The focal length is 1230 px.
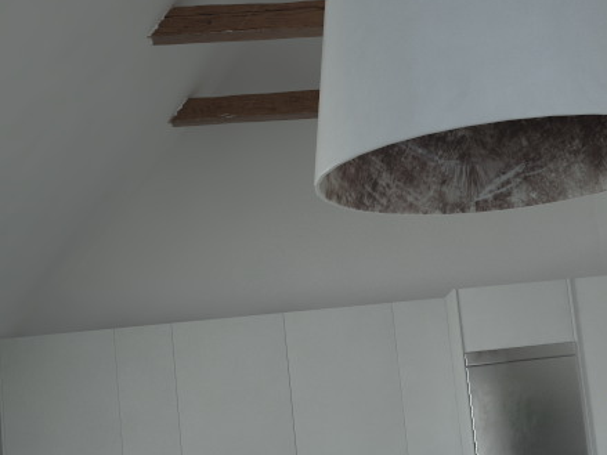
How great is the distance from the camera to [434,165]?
2511 millimetres

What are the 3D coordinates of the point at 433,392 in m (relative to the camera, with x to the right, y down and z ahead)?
(0.71, 0.91, 6.71)

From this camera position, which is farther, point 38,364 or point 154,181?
point 154,181

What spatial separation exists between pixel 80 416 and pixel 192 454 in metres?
0.61

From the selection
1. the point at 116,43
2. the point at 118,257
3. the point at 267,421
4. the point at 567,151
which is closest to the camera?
the point at 567,151

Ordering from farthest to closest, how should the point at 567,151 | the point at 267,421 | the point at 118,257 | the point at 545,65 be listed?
1. the point at 118,257
2. the point at 267,421
3. the point at 567,151
4. the point at 545,65

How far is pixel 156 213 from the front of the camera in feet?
24.0

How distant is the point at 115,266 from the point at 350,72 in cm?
536

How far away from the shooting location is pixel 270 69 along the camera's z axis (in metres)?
7.54

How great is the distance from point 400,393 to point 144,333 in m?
1.41

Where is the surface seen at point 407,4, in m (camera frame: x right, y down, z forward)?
(0.17, -0.36, 1.98)

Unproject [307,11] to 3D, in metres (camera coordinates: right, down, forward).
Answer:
(0.02, -0.99, 5.74)

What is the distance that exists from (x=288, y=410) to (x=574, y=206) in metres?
2.21

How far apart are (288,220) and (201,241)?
20.5 inches

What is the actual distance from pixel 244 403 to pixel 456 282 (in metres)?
1.52

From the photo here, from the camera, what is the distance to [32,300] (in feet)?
22.5

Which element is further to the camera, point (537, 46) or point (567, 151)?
point (567, 151)

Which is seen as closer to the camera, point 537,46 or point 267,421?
point 537,46

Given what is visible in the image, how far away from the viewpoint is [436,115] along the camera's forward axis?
1892 mm

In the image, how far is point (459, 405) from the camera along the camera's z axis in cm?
662

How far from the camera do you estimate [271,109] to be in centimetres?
703

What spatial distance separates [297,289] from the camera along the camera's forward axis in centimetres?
727

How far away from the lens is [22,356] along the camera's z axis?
6679 millimetres
